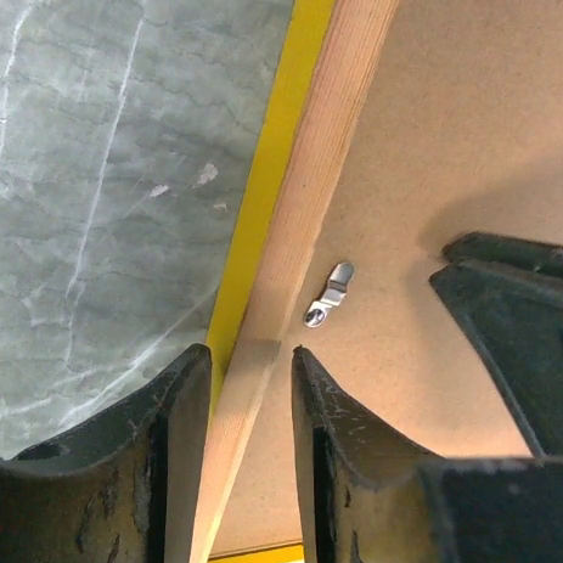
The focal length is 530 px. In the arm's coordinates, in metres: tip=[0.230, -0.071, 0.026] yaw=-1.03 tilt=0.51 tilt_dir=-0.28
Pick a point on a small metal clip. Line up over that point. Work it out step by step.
Small metal clip: at (335, 291)
Where the gripper would land: (237, 336)
Error right in the picture ~ 0.031 m
Error up in the picture ~ 0.011 m
Picture right, in the arm's axes = (cos(yaw), sin(yaw)) = (cos(-1.03), sin(-1.03)) = (0.515, -0.857)
Picture up, in the arm's axes = (-sin(yaw), cos(yaw)) = (0.857, 0.515)
Move = error right * picture right + error up * picture up = 0.031 * (0.515, -0.857) + 0.011 * (0.857, 0.515) = (0.025, -0.021) m
New position = tip + move = (0.230, -0.071) + (0.025, -0.021) = (0.255, -0.092) m
Length of the move = sqrt(0.025**2 + (-0.021)**2) = 0.033 m
Lined up to begin with (within 0.02 m)? 0.033 >= 0.02, so no
